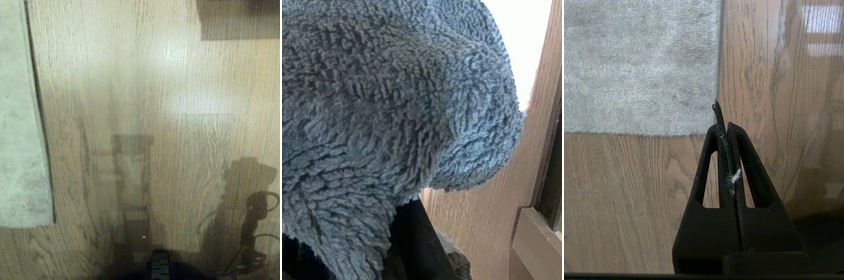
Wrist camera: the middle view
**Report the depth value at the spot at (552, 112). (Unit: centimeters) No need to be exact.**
I'd say 53 cm.

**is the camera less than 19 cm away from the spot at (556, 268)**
no

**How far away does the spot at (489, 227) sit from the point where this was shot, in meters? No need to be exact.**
Close to 0.57 m.

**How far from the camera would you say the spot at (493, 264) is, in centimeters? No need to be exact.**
Estimated at 59 cm.

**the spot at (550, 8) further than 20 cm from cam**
yes

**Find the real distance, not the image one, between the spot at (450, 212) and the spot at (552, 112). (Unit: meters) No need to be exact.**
Best guess: 0.16 m.

